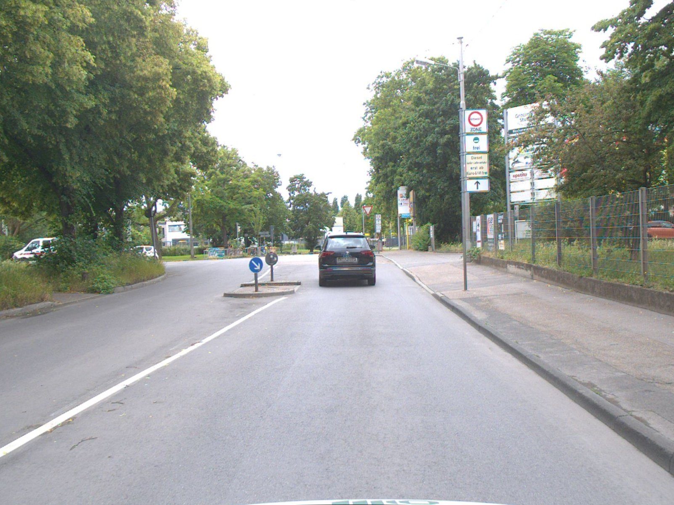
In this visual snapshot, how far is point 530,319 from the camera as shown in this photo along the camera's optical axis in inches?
455

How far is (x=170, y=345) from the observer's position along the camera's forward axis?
411 inches

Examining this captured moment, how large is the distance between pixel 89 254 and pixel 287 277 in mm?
7195

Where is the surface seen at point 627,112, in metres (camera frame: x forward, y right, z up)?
(16.69, 7.18, 3.29)

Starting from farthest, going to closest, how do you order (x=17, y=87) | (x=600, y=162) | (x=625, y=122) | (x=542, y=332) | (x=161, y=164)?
(x=161, y=164)
(x=17, y=87)
(x=600, y=162)
(x=625, y=122)
(x=542, y=332)

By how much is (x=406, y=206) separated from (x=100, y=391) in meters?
50.2

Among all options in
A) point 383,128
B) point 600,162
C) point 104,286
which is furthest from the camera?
point 383,128

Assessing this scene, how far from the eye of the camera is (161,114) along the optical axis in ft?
74.1

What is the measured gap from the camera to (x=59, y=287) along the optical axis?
72.5 ft

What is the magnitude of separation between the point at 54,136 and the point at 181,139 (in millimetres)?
9005

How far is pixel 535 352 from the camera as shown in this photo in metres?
8.65

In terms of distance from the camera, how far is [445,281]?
21312mm

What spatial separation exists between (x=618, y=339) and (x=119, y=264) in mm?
20834

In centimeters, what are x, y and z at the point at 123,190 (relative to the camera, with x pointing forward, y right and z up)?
(3190, -994, 274)

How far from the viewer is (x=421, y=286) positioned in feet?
68.7

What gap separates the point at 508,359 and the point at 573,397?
213 cm

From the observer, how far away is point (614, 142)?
15.8 meters

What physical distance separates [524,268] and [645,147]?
20.1ft

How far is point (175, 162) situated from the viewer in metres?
34.7

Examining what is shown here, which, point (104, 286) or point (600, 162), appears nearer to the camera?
point (600, 162)

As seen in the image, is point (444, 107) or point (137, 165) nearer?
point (137, 165)

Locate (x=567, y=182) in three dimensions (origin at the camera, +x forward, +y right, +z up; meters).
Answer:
(16.95, 5.79, 1.69)
